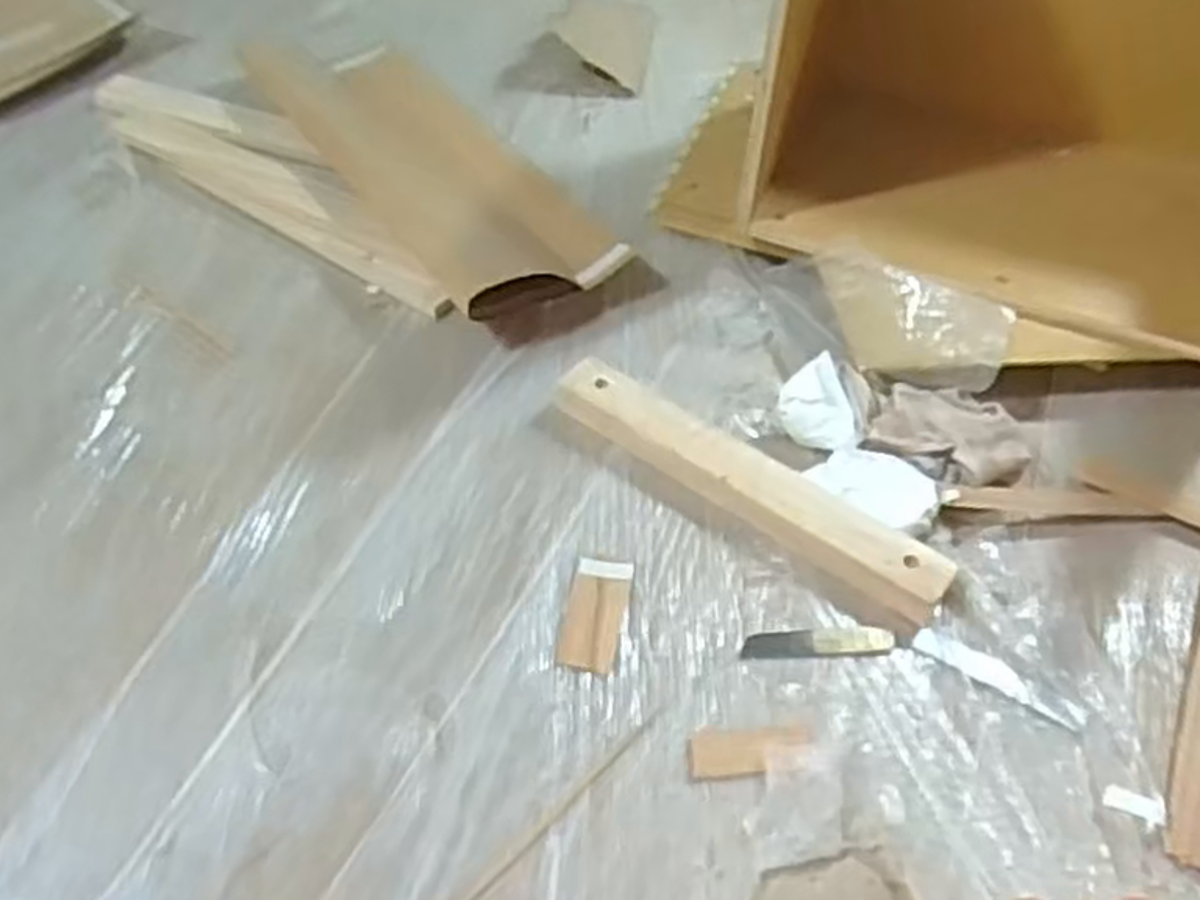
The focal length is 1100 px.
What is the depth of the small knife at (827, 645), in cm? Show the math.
Edge pixels: (741, 647), (896, 640)
Physical size across the view ≈ 9.3 cm
Apparent size = √((896 - 741)² + (647 - 640)²) = 155 px
Depth = focal length × physical size / apparent size = 1100 × 9.3 / 155 = 66.0 cm
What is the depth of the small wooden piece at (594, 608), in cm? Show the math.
Edge pixels: (607, 559), (581, 671)
Physical size across the view ≈ 6.9 cm
Apparent size = √((607 - 581)² + (671 - 559)²) = 115 px
Depth = focal length × physical size / apparent size = 1100 × 6.9 / 115 = 66.0 cm
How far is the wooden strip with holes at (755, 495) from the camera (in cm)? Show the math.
Edge pixels: (557, 387), (938, 606)
Physical size across the view ≈ 29.4 cm
Apparent size = √((938 - 557)² + (606 - 387)²) = 439 px
Depth = focal length × physical size / apparent size = 1100 × 29.4 / 439 = 73.7 cm
